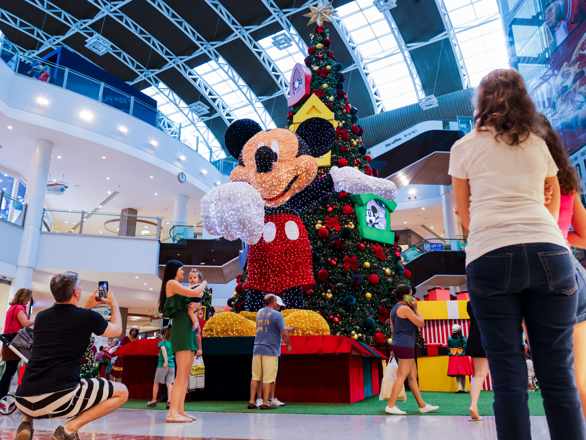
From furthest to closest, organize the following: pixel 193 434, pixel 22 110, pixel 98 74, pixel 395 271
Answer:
pixel 98 74
pixel 22 110
pixel 395 271
pixel 193 434

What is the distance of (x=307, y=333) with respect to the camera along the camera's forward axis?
545 cm

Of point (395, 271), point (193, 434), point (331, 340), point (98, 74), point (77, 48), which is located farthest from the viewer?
point (77, 48)

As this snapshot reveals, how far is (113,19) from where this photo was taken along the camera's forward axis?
19.5 metres

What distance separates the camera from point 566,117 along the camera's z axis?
7.03m

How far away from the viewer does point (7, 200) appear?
12.6 meters

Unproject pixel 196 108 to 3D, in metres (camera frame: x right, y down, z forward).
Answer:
(-5.03, -5.85, 23.65)

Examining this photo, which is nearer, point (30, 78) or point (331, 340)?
point (331, 340)

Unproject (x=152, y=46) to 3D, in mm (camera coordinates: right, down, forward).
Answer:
(-6370, -7860, 20560)

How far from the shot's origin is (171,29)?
802 inches

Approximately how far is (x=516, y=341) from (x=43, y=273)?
15989mm

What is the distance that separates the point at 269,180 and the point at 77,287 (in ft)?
9.90

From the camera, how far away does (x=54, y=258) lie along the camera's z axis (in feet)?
45.4

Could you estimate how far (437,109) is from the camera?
69.6 ft

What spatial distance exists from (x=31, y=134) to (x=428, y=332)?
44.6 feet

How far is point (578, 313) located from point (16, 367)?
5.33 m

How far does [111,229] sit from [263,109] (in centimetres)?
1309

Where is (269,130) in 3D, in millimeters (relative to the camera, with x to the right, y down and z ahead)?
(-296, -1128, 5727)

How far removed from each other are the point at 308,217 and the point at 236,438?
15.5ft

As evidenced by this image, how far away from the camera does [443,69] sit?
22.3 meters

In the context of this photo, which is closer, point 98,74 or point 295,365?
point 295,365

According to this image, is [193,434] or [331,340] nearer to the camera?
[193,434]

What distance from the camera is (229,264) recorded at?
640 inches
